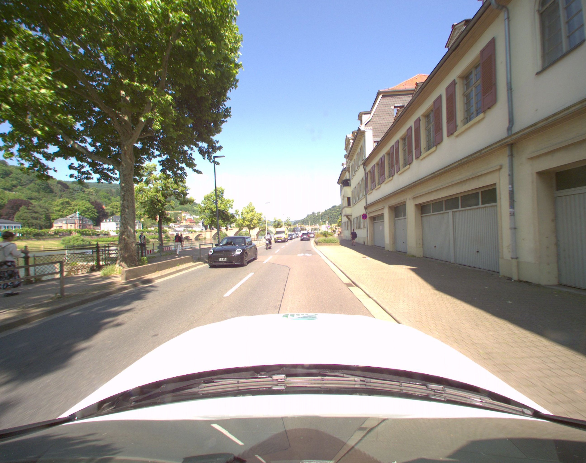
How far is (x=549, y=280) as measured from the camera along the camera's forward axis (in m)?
5.45

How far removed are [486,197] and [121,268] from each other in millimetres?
13708

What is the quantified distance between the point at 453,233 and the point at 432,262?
57.2 inches

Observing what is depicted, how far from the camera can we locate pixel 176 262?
10056 millimetres

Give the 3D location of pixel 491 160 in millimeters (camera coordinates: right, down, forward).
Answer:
(5978, -2132, 6758)

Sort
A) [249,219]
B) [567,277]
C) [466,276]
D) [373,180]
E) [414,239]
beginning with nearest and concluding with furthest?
[567,277] → [466,276] → [414,239] → [373,180] → [249,219]

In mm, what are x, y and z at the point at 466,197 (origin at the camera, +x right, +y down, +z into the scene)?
(6368, -1229, 8254)

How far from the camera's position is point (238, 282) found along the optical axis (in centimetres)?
656

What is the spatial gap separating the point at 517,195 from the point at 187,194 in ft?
73.2

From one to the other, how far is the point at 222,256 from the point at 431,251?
1014 centimetres

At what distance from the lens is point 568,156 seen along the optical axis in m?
4.73

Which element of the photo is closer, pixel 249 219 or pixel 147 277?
pixel 147 277

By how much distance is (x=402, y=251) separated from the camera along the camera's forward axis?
1424 centimetres

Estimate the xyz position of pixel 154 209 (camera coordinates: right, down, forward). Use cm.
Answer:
(-1188, -166, 1820)

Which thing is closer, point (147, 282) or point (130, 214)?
point (147, 282)

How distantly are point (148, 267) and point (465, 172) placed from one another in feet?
39.6

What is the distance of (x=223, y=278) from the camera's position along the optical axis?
7357 mm

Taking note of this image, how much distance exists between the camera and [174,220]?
810 inches

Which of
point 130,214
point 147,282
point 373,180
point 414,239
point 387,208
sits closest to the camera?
point 147,282

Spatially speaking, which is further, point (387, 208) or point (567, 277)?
point (387, 208)

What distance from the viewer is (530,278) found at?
18.4 ft

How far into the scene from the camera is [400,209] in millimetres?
14364

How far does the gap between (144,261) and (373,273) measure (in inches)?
388
